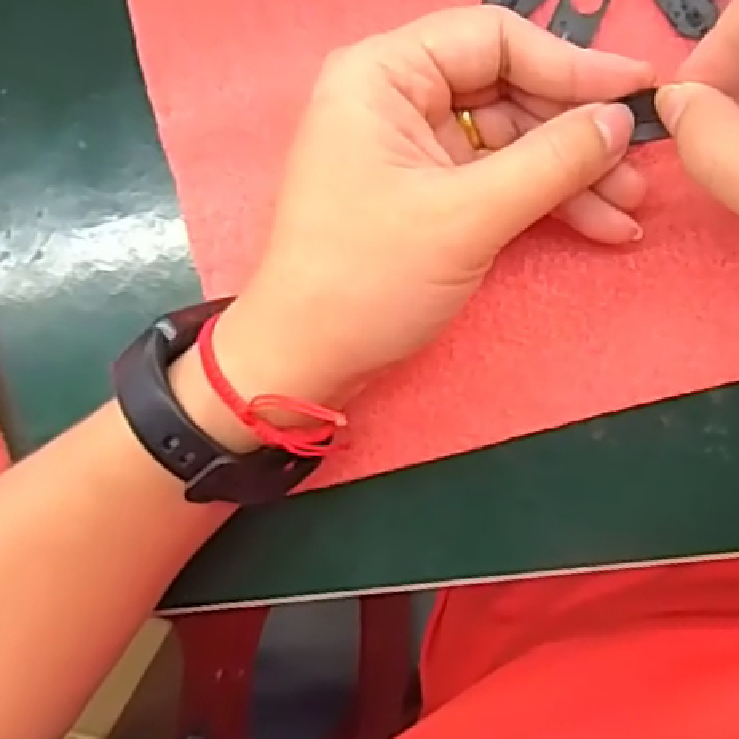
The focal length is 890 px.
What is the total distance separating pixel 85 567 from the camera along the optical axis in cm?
27.0

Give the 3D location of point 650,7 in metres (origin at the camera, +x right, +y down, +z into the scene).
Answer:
(0.083, -0.109, 0.247)

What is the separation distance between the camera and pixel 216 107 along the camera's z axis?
0.300 meters

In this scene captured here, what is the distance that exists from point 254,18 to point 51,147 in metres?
0.087

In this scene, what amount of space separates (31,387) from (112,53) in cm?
12.0

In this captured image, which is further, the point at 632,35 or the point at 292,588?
the point at 292,588

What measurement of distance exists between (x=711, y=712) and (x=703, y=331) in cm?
10.5

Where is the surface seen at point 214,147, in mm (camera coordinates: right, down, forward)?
(-49, -74, 302)

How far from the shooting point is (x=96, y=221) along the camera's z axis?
325mm

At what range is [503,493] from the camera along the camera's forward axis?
11.23 inches

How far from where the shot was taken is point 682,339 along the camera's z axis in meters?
0.254

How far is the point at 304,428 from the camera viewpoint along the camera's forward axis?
24.9cm

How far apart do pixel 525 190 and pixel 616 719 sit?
14.7 cm

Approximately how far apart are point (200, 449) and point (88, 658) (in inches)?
3.86

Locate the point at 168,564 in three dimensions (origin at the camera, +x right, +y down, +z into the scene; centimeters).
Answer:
(-5.8, 5.7, 29.6)

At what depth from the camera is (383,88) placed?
214 millimetres

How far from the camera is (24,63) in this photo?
1.083 ft

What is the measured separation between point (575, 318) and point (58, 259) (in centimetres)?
18.1

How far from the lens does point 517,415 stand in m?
0.273
